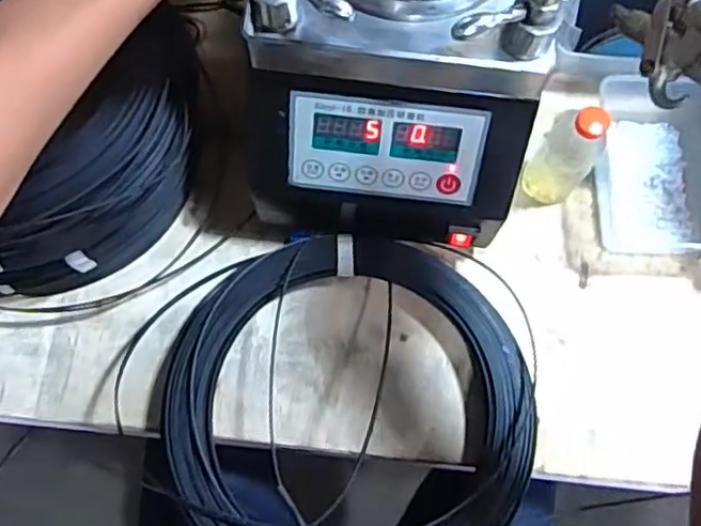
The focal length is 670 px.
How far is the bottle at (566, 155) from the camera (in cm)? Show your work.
Edge pixels: (598, 106), (536, 204)
Physical size ≈ 10.8 cm
Size in pixels = √((598 - 536)² + (204 - 106)²) = 116 px
Distance = focal length × physical size / size in pixels = 670 × 10.8 / 116 = 62.4 cm
